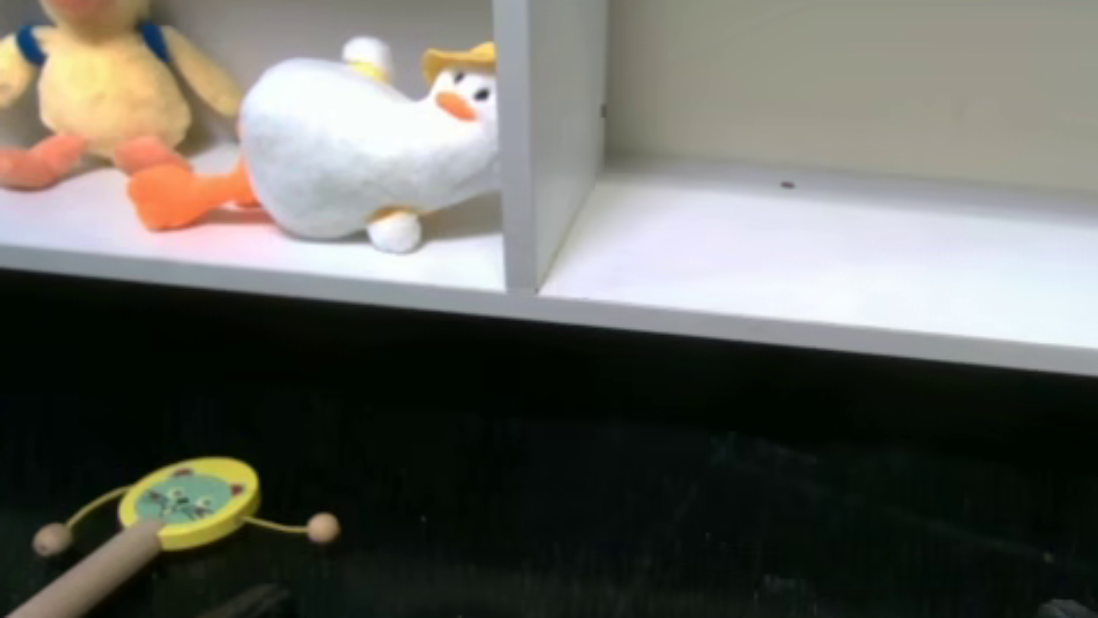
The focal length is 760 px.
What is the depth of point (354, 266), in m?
0.33
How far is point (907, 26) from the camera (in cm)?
41.8
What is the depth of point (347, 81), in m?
0.32
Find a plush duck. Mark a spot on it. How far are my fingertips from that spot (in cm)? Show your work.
Where the fingertips would meet: pixel (667, 606), depth ≈ 9.9 cm
Plush duck: pixel (363, 157), depth ≈ 32.1 cm
Forward = object depth - fingertip depth = 32.1 - 9.9 = 22.2 cm
Right of the fingertips ≈ -12.9 cm
Down from the fingertips ≈ -12.3 cm
Distance = √(forward² + right² + down²) = √(22.2² + (-12.9)² + (-12.3)²) = 28.5 cm
